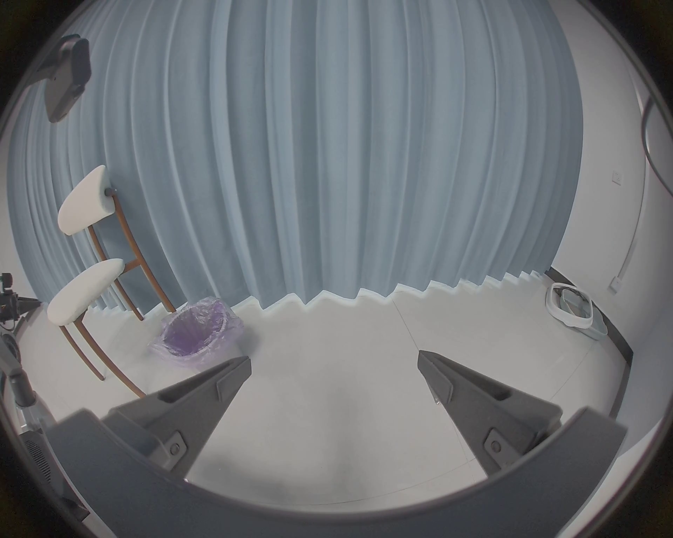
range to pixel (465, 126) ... 46 cm
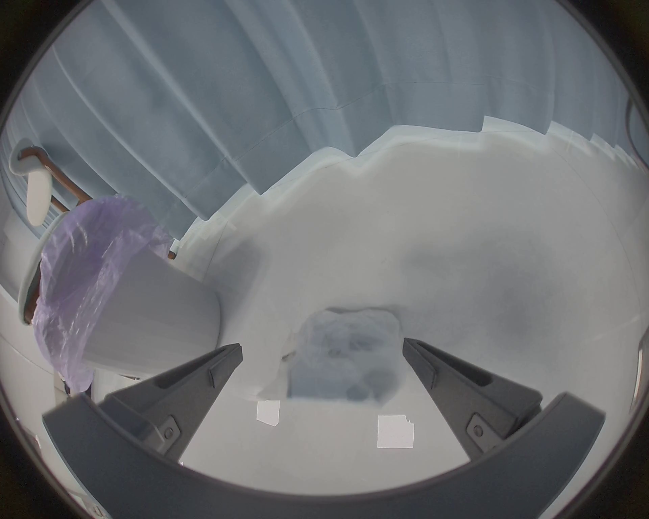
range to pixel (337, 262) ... 22 cm
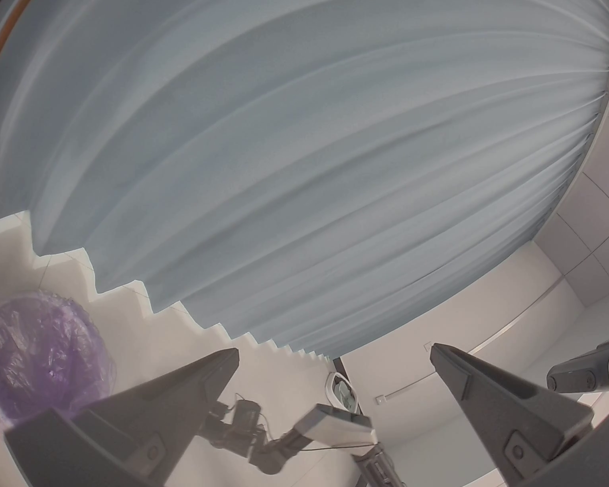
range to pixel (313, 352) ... 164 cm
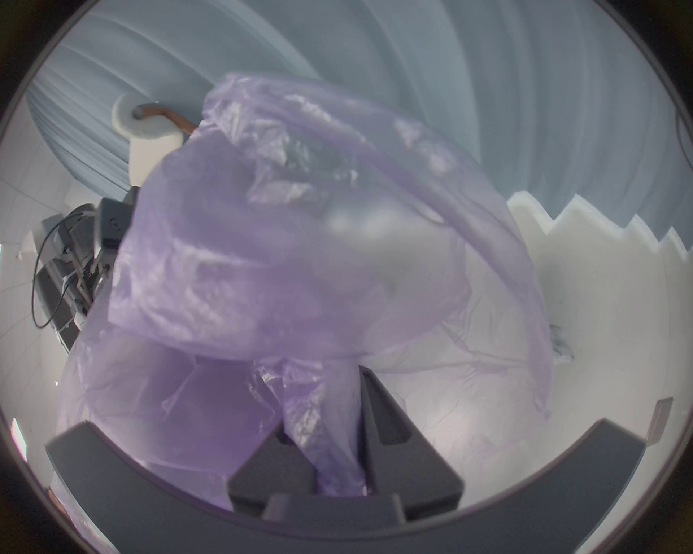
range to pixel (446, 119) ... 26 cm
